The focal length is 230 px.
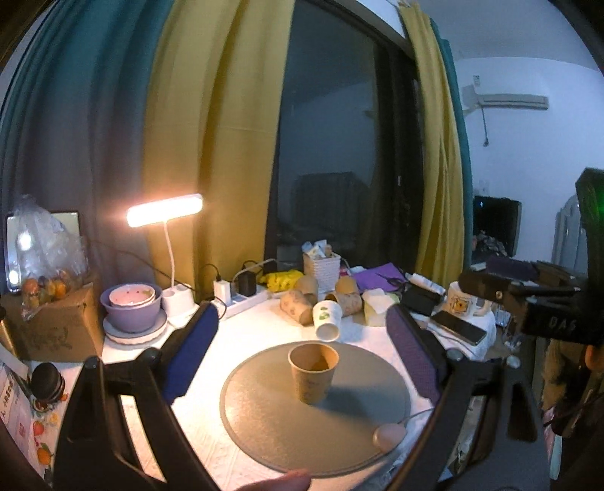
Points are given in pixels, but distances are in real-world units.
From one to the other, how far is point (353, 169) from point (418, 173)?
39.6cm

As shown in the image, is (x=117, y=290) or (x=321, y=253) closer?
(x=117, y=290)

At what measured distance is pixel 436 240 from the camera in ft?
3.65

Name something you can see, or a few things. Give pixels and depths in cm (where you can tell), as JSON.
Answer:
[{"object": "cup", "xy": [313, 372], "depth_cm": 26.9}, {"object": "grey mat", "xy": [279, 426], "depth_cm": 25.1}, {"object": "air conditioner", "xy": [512, 101]}]

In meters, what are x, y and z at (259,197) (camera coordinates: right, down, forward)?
(-0.117, -0.134, 0.639)

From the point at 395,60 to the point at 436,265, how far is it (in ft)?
4.24

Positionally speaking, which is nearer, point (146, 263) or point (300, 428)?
point (300, 428)

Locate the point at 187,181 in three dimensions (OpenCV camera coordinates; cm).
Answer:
(-27.0, -15.0, 48.8)

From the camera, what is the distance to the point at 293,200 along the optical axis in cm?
86.1

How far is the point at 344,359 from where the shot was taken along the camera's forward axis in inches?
16.10

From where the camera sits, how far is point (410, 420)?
0.24 meters

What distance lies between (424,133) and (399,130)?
155mm

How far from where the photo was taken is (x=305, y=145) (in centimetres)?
87.9

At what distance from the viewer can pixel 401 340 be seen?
9.5cm

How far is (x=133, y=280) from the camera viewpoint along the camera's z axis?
1.601ft

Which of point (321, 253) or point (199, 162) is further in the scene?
point (321, 253)

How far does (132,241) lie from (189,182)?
8.24 inches

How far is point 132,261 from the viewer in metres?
0.47
